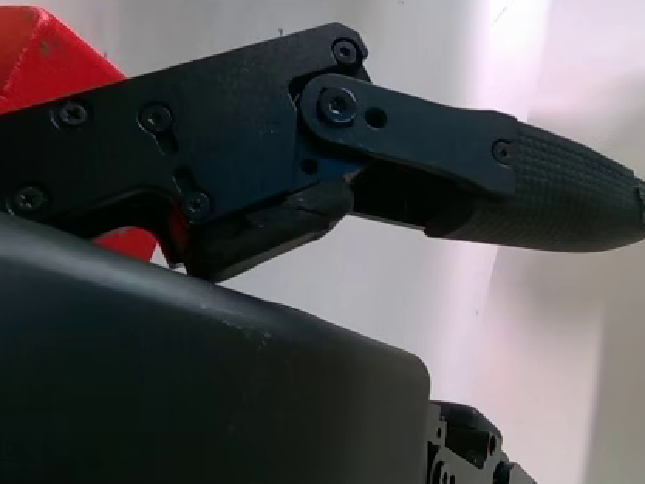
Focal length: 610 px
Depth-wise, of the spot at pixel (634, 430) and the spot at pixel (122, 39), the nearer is the spot at pixel (122, 39).
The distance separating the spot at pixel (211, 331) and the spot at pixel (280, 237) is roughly 2 cm.
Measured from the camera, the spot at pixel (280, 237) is 9 cm away.
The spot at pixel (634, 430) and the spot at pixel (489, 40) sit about 36 cm from each other.
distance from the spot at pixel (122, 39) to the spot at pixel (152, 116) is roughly 12 cm
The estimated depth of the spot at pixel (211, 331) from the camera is 7 cm.
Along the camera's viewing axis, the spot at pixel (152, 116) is 8 cm out.
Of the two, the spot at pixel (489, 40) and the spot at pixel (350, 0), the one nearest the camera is the spot at pixel (350, 0).
